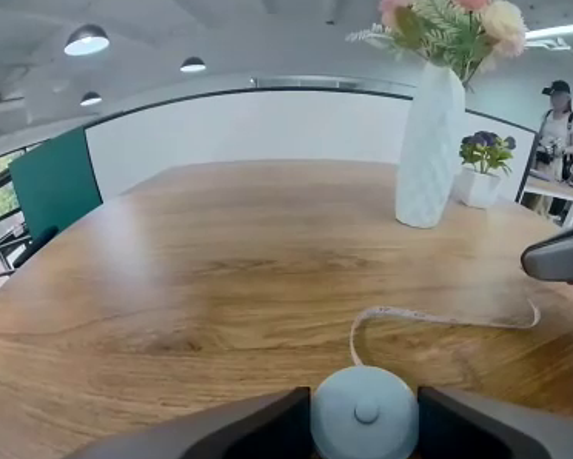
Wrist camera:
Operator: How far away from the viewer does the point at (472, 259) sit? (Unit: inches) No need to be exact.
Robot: The point at (472, 259) lies at roughly 8in from the camera.
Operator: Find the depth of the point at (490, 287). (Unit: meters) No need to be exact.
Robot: The distance between the lens and the point at (490, 287) is 0.15m.
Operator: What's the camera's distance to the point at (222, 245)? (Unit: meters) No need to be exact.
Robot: The camera sees the point at (222, 245) at a depth of 0.26m.
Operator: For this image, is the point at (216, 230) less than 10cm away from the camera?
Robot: Nope.
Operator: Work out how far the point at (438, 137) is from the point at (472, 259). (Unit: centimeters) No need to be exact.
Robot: The 3D distance between the point at (438, 137) and the point at (472, 259) comes to 14cm.
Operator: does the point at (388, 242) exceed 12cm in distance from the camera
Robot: Yep.
